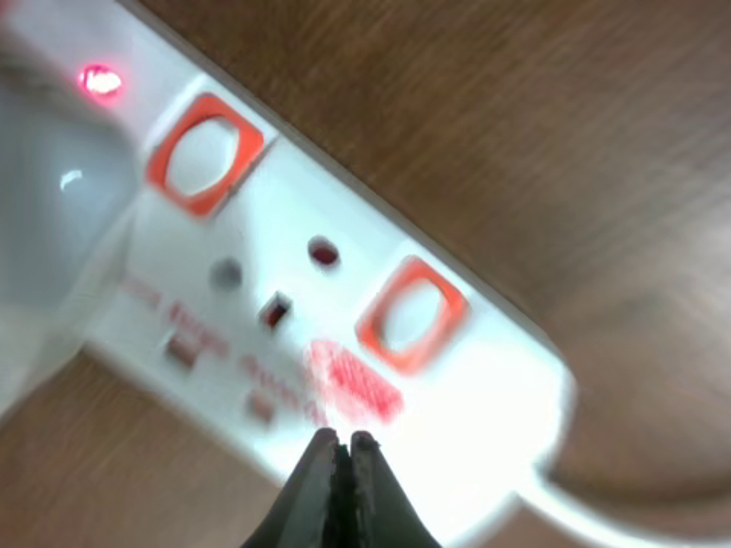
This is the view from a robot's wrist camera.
which is nearer, the spot at pixel <655, 513> or the spot at pixel <233, 23>
the spot at pixel <233, 23>

Along the viewing direction, how far away is the spot at pixel <513, 136>? Give it in cm.
11.7 cm

In terms of depth, which comes first from the camera: the spot at pixel <379, 145> or the spot at pixel <35, 331>?
the spot at pixel <35, 331>

Determine the distance from the spot at pixel <513, 136> to the spot at pixel <655, 513>. Give it in cm.
11.8 cm

